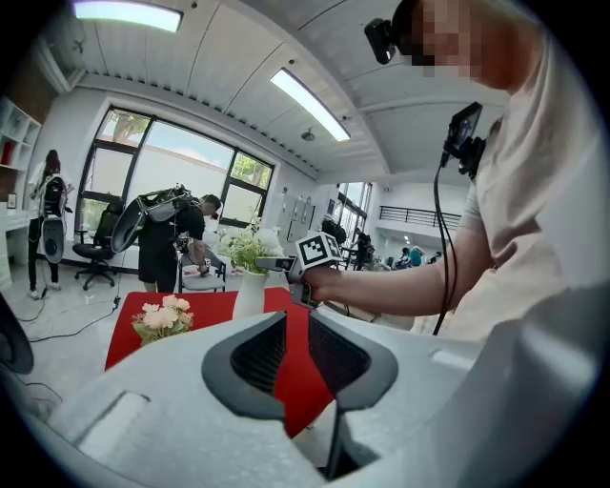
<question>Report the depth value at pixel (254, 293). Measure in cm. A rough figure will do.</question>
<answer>About 38 centimetres.</answer>
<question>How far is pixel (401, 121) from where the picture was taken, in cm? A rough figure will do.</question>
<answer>About 135 centimetres.</answer>
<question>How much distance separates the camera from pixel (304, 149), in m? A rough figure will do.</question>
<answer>About 2.74 metres.</answer>
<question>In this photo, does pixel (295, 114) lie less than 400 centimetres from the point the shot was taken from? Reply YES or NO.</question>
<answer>YES.</answer>
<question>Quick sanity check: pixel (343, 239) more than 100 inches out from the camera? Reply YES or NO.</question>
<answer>YES.</answer>
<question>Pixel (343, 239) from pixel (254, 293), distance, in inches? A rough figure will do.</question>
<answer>About 141 inches.</answer>
